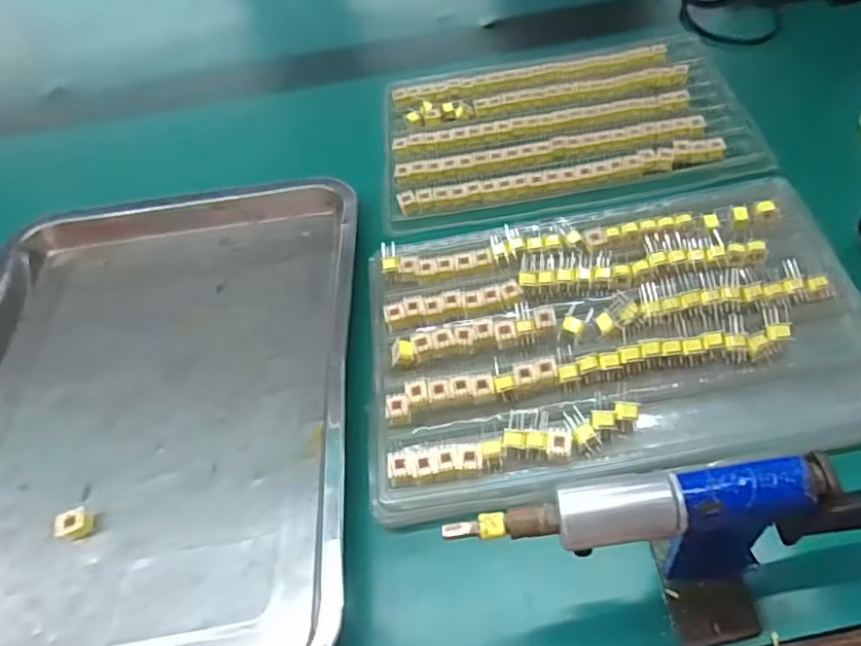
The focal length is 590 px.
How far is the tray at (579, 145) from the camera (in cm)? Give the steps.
Edges: (383, 182), (754, 120)
Actual span ≈ 34.2 cm
Span in pixels = √((754 - 383)² + (182 - 120)²) = 376 px
Distance from the camera = focal length · actual span / span in pixels = 590 · 34.2 / 376 = 53.7 cm
